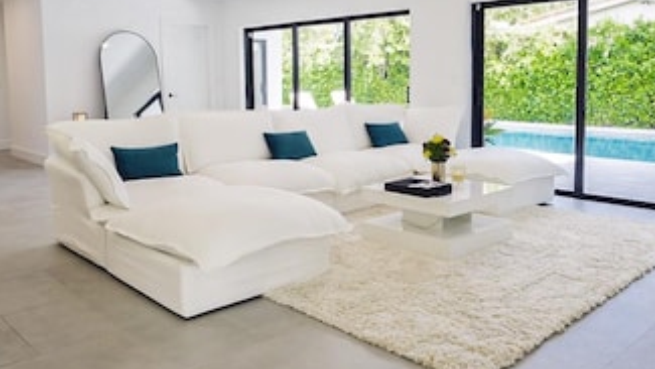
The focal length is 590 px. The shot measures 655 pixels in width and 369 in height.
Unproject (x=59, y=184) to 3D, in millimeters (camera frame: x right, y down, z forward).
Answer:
(-1910, -13, 4302)

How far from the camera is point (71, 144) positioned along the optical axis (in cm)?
379

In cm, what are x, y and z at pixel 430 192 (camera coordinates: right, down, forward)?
(70, 4, 405)

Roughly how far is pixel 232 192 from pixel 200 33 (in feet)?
22.3

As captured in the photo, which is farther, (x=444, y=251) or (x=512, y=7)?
(x=512, y=7)

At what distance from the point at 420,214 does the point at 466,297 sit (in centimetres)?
100

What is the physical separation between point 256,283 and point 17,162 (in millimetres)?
6886

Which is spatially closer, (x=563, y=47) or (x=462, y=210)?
(x=462, y=210)

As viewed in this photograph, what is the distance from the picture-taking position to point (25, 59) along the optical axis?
345 inches

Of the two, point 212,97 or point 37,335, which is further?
point 212,97

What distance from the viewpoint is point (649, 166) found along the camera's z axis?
5924 mm

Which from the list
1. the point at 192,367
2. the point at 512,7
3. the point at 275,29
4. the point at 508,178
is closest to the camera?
the point at 192,367

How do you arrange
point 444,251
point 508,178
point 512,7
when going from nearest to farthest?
point 444,251
point 508,178
point 512,7

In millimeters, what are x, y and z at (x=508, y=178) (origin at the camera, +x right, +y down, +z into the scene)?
(1606, -65, 5246)

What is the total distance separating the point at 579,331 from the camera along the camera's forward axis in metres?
2.94

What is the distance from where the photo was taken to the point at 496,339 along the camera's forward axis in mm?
2788

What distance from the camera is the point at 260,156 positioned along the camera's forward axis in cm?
547

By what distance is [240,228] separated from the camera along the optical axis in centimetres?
321

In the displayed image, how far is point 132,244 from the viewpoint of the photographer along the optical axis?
3.53 metres

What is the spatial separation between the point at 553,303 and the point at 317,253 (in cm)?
136

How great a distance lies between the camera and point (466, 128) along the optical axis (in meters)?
6.82

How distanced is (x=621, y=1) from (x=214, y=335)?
4.88 metres

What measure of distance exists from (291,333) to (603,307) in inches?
65.8
